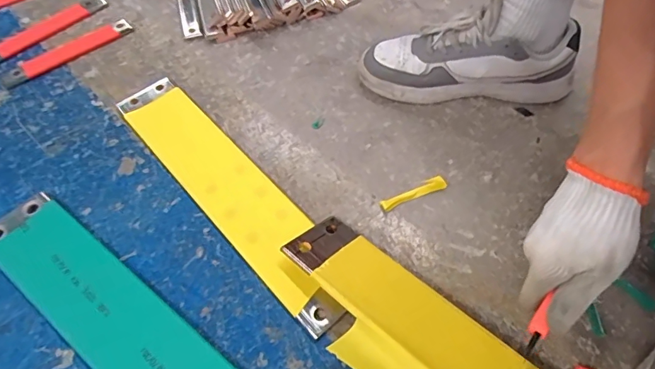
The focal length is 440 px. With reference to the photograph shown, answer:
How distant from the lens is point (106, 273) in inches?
18.49

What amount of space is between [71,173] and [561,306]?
54.6 cm

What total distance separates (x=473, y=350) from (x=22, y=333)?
17.00 inches

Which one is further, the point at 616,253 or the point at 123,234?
the point at 123,234

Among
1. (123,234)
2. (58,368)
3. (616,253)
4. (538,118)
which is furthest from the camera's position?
(538,118)

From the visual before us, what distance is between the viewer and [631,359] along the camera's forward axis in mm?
408

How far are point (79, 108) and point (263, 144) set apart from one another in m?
0.252

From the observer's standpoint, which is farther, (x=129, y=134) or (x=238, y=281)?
(x=129, y=134)

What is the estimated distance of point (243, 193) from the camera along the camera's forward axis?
52.0cm

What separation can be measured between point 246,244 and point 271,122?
0.569ft

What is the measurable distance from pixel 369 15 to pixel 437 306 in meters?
0.473

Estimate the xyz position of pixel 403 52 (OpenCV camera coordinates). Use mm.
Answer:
(100, -173, 560)

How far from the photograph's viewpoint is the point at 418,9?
2.271 ft

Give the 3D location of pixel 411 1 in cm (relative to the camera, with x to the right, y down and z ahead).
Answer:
(13.9, -30.1, 70.2)

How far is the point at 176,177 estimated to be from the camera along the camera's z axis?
536 mm

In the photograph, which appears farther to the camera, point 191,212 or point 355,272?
point 191,212

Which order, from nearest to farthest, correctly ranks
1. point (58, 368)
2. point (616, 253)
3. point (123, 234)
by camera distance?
point (616, 253) → point (58, 368) → point (123, 234)

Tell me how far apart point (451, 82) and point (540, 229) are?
24.9 cm

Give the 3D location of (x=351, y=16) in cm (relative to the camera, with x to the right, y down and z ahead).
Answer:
(3.9, -26.9, 68.6)

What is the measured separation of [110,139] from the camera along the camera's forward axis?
568 millimetres

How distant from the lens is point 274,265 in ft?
1.535

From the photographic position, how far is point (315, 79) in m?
0.612

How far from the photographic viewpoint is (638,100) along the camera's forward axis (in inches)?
12.47
